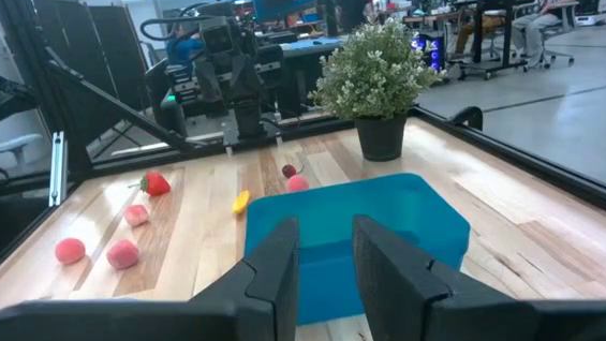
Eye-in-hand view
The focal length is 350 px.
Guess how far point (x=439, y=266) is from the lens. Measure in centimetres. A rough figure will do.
~7 centimetres
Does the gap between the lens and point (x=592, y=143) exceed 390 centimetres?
No
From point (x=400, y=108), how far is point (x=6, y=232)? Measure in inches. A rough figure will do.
~27 inches
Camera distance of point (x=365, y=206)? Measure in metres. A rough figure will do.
~0.39 metres
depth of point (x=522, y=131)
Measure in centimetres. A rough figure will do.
~296 centimetres
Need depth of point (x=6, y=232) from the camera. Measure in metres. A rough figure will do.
~0.58 metres
